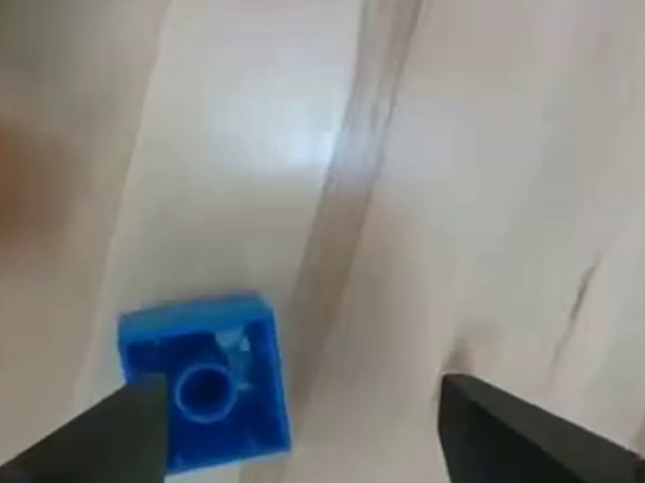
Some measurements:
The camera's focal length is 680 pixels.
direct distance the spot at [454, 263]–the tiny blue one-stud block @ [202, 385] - 0.071 m
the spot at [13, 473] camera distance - 0.067 m
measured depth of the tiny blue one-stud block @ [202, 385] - 0.139 m
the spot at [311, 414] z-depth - 0.169 m
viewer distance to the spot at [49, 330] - 0.148 m
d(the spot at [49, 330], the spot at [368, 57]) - 0.095 m
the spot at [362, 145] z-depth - 0.161 m
